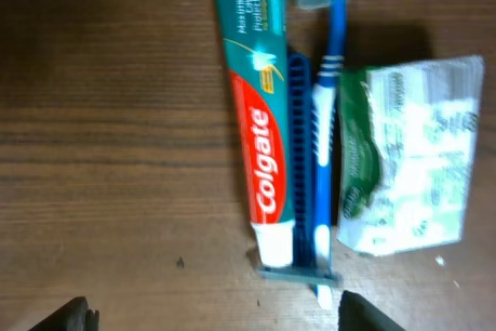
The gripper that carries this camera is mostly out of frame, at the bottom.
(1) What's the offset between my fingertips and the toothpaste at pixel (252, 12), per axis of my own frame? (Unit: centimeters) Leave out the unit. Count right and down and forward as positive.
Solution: (2, -8, 10)
